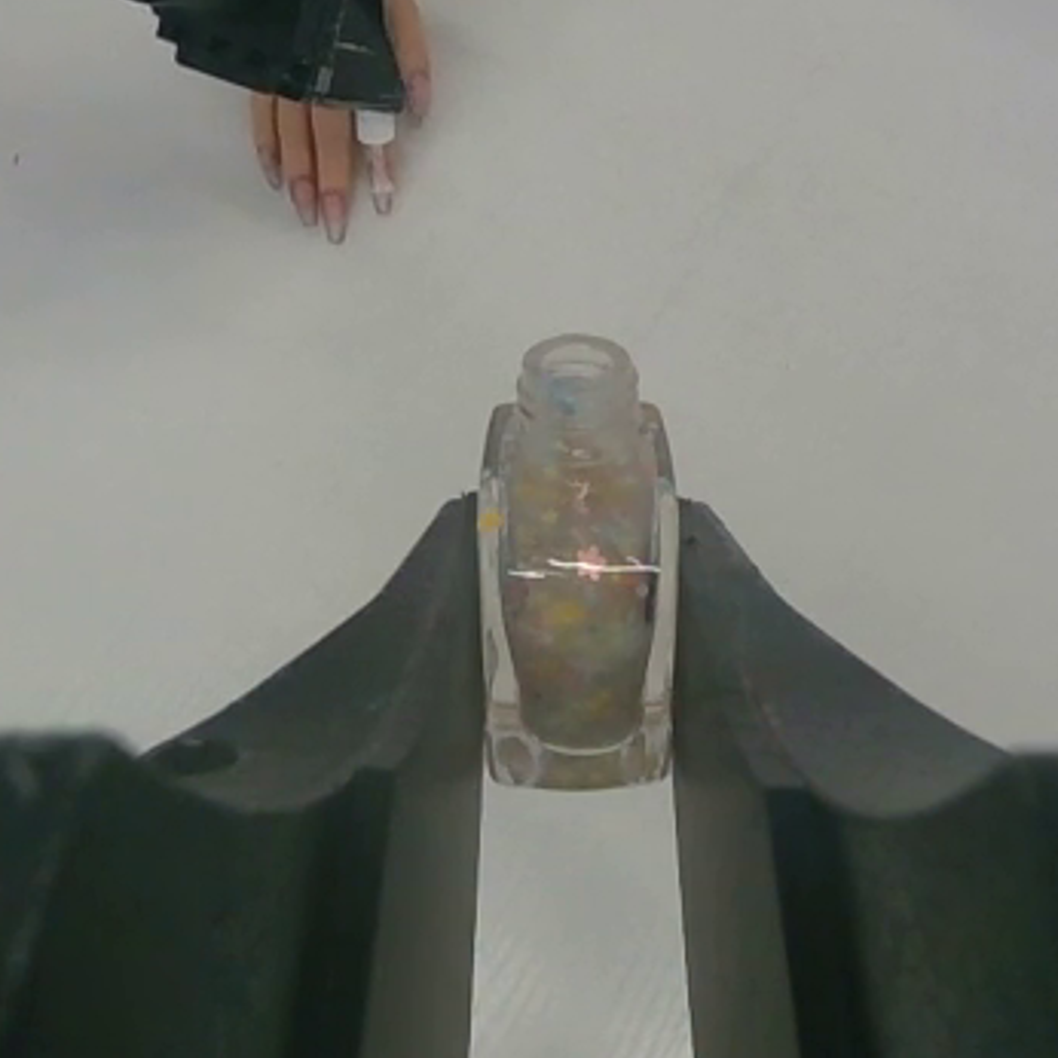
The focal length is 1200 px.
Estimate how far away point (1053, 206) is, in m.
0.56
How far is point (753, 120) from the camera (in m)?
0.58
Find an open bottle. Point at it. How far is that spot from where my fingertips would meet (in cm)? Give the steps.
Where the fingertips would meet: pixel (582, 528), depth ≈ 14.9 cm
Open bottle: pixel (579, 634), depth ≈ 12.2 cm
Ahead = object depth − fingertip depth = 12.2 − 14.9 = -2.7 cm
Right of the fingertips ≈ 0.0 cm
Down from the fingertips ≈ 0.8 cm
Straight-line distance = √(ahead² + right² + down²) = √((-2.7)² + 0.0² + 0.8²) = 2.8 cm
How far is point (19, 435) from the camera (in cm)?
48.3
